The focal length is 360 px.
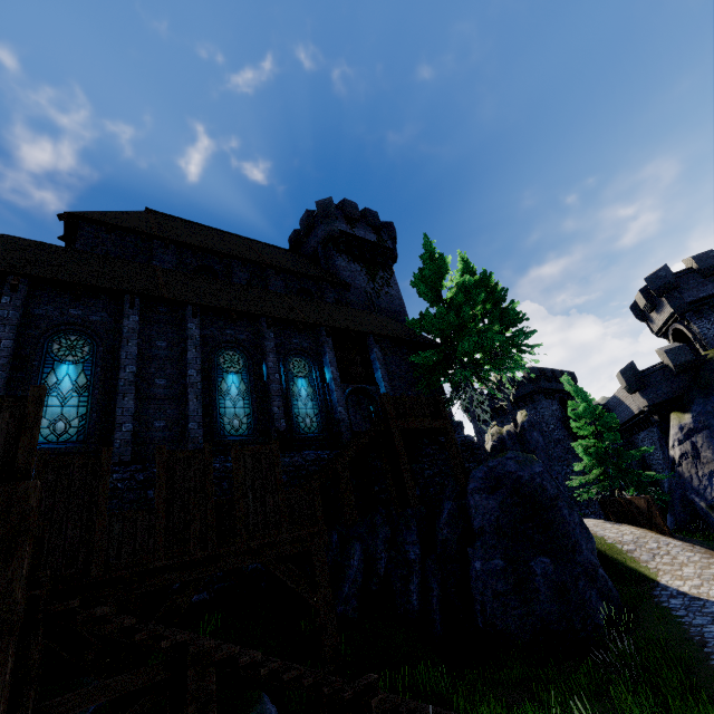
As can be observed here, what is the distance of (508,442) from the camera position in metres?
18.9

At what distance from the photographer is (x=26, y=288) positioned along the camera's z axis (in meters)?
11.1

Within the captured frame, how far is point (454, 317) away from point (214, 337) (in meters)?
10.8

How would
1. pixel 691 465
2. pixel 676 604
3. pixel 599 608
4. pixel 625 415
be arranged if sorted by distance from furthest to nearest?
pixel 625 415, pixel 691 465, pixel 676 604, pixel 599 608

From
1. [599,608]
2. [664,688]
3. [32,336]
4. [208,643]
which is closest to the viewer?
[208,643]

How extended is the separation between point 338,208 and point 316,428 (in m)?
20.1

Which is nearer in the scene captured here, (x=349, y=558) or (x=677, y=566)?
(x=349, y=558)

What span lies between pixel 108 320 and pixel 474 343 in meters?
14.9

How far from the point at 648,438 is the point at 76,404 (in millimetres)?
39723

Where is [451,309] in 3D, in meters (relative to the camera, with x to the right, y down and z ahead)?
(4.74, -2.38, 17.94)

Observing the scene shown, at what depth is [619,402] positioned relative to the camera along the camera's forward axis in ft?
108

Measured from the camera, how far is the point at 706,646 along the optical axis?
9859 millimetres

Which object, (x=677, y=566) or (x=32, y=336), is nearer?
(x=32, y=336)

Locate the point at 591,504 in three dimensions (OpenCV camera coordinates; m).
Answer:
(23.70, 14.92, 36.03)

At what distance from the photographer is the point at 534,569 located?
12008 millimetres

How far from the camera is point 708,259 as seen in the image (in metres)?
25.9

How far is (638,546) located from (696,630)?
812 centimetres

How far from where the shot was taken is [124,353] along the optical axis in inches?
457

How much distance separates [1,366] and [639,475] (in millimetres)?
32400

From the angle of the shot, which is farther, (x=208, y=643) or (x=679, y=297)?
(x=679, y=297)

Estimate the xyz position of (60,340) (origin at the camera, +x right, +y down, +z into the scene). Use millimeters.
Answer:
(-9289, -507, 11195)

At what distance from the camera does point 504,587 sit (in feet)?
39.8

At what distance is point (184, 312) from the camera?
45.8ft
